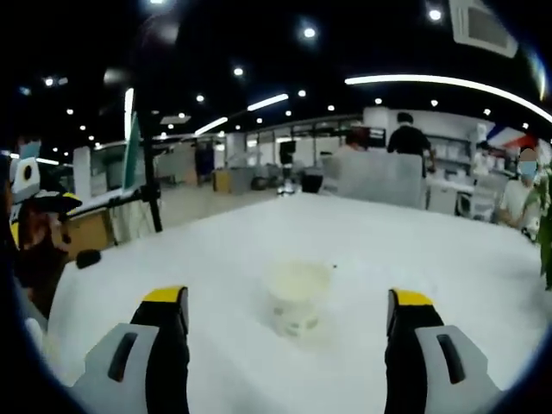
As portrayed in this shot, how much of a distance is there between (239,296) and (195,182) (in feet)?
20.37

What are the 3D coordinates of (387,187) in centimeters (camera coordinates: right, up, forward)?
(50.0, 10.8, 78.7)

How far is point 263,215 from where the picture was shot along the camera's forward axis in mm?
675

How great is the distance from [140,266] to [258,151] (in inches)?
223.18

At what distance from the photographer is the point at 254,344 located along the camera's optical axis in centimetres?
17.0

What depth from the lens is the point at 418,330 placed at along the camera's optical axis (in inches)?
2.18

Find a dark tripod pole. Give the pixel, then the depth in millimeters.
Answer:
(151, 172), 548 millimeters

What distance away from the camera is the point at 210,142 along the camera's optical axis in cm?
549.7

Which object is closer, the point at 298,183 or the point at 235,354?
the point at 235,354

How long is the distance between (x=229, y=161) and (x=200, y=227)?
5386 millimetres

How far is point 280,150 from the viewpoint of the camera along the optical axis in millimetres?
4685

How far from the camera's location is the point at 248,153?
219.63 inches

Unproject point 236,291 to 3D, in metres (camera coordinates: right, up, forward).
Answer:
(-0.079, -0.133, 0.270)

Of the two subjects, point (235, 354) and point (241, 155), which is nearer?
point (235, 354)

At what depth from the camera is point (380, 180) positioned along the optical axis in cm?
80.9

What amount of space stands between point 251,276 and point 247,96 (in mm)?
4721

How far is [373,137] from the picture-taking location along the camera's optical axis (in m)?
2.43

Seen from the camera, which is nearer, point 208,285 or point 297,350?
point 297,350
